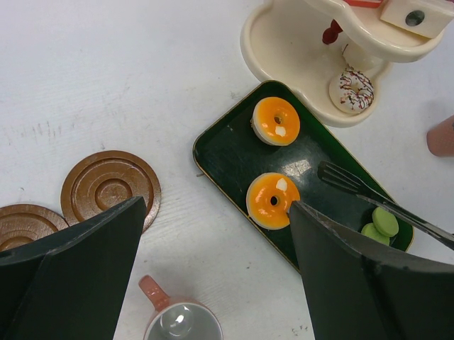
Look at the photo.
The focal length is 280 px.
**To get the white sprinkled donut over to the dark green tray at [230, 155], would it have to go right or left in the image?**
left

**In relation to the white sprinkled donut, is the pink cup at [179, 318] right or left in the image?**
left

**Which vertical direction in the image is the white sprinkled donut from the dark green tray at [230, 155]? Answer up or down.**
up

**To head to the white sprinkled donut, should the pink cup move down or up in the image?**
up

